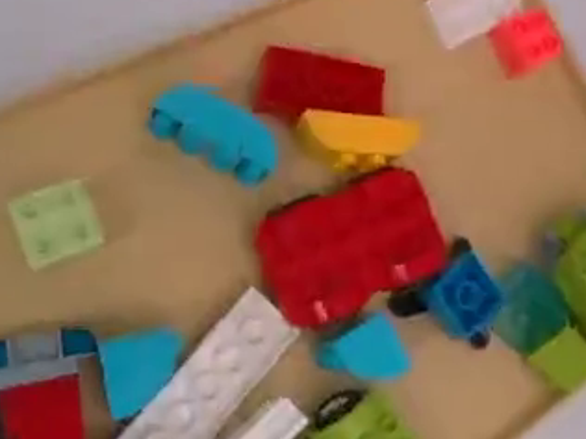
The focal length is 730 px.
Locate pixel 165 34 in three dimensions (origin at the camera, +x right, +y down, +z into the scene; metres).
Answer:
(-0.065, -0.096, 0.375)

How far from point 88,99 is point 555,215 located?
27.1 cm

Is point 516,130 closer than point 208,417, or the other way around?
point 208,417

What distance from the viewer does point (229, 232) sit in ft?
1.197

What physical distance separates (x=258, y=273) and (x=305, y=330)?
3.6 centimetres

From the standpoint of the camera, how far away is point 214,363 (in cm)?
33.6

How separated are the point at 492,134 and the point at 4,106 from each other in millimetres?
262

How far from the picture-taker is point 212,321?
1.167ft

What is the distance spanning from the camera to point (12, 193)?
0.340 meters

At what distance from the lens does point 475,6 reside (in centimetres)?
42.3

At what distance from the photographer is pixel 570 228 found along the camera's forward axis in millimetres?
405

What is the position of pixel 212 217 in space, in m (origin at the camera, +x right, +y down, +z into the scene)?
(-0.039, -0.002, 0.364)

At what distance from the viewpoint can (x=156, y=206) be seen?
0.357m

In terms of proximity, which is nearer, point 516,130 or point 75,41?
point 75,41

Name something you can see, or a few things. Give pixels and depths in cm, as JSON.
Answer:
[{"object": "yellow curved block", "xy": [358, 136], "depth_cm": 36.0}]

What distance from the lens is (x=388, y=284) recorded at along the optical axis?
35.8 cm

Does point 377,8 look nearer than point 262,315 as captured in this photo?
No

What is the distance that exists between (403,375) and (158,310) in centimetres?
12.9
